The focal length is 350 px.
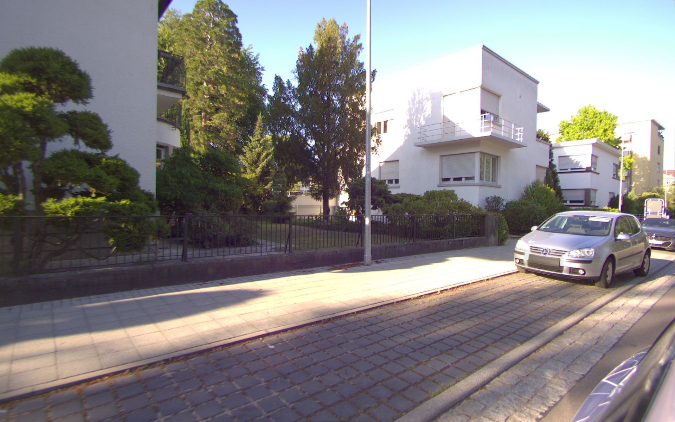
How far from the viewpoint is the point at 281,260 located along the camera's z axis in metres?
6.95

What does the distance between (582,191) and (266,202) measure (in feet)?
96.0

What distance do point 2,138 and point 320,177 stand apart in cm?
1248

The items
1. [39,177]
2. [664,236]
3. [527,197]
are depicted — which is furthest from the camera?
[527,197]

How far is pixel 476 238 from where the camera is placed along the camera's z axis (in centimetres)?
1200

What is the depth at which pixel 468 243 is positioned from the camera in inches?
458

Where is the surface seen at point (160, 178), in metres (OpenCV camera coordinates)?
(-4.83, -0.77, 9.74)

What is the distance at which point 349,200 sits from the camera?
578 inches

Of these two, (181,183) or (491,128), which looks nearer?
(181,183)

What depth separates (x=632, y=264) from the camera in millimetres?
7573

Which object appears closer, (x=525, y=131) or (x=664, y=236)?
(x=664, y=236)

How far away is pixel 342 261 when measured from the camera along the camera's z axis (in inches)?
314

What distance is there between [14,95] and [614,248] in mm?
10402

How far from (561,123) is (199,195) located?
53.4m

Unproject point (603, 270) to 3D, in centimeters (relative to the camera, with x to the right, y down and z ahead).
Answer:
(524, 118, 674)

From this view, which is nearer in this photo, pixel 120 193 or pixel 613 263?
pixel 120 193

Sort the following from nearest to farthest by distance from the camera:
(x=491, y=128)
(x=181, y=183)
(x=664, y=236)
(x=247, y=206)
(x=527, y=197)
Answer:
(x=181, y=183) → (x=664, y=236) → (x=491, y=128) → (x=527, y=197) → (x=247, y=206)

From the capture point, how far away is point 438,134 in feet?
65.9

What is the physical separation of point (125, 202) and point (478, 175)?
1666 cm

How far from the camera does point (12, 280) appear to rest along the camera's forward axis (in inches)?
173

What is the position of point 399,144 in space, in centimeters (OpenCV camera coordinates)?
(426, -385, 2221)

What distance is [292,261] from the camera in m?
7.11

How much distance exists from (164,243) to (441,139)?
14.6 m
